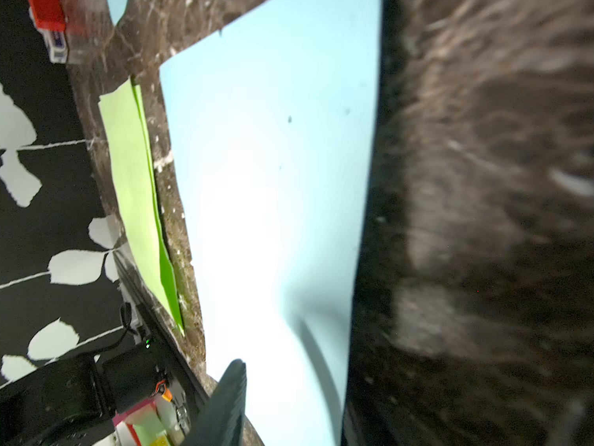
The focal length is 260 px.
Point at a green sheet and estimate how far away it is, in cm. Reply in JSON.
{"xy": [121, 105], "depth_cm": 22.6}
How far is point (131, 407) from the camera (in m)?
0.32
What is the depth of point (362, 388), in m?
0.09
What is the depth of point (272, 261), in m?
0.11
